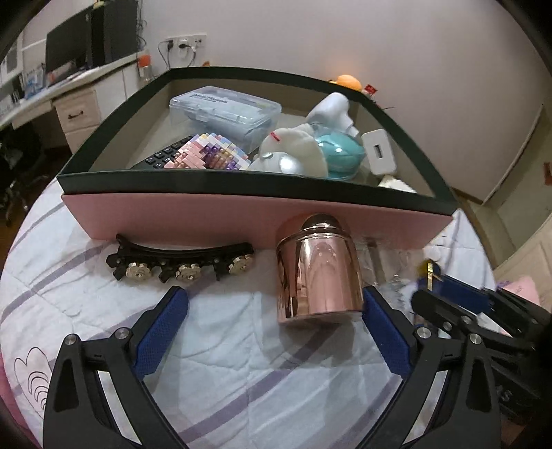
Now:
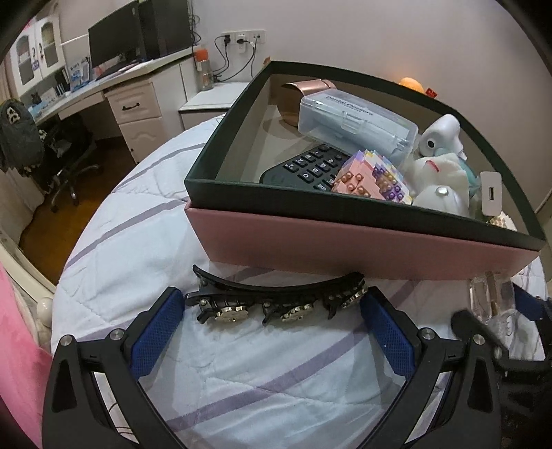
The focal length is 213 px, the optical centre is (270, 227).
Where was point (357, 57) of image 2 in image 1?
[295, 58]
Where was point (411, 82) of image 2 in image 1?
[348, 79]
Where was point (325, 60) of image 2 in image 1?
[263, 62]
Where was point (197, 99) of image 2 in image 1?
hidden
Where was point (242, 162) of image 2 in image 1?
[121, 159]
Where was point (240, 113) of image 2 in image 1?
[119, 120]
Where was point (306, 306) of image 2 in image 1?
[138, 264]
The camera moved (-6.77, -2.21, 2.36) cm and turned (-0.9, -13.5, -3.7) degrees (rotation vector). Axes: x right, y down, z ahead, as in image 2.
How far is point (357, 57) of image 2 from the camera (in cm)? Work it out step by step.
Same point in image 1: (295, 58)
Lens distortion: too large to triangulate
Estimated depth ≈ 82.4 cm
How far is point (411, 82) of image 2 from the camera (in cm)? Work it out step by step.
Same point in image 1: (348, 79)
Lens distortion: too large to triangulate
Estimated depth ≈ 71.4 cm
